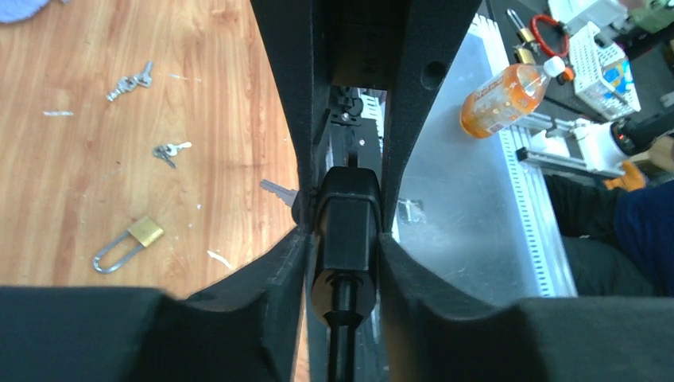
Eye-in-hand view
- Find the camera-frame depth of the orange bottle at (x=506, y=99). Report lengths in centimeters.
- 63.3 centimeters
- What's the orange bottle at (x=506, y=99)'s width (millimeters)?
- 93 millimeters
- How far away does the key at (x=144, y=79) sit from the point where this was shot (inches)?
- 17.7 inches
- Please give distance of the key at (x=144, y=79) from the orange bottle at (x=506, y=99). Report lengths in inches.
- 23.5 inches
